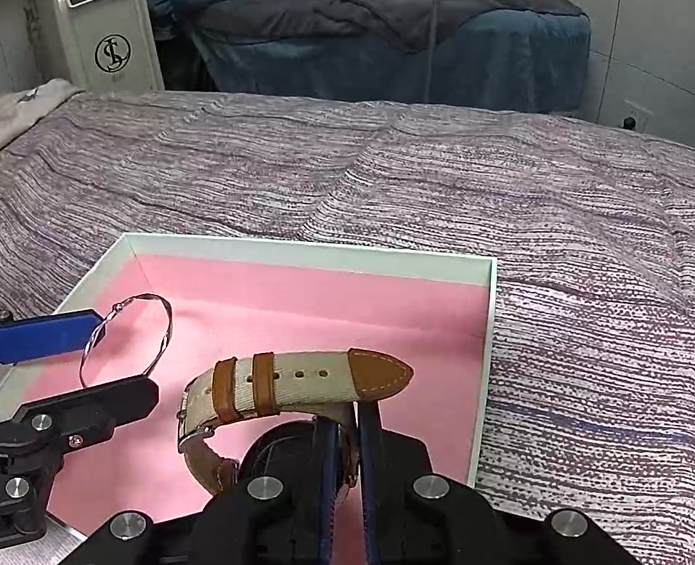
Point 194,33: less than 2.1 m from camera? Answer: Yes.
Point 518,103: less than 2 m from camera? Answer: Yes.
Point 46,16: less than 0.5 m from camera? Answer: No.
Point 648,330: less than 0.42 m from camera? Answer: Yes.
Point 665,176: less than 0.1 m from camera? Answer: No.
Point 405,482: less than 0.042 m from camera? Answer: No.
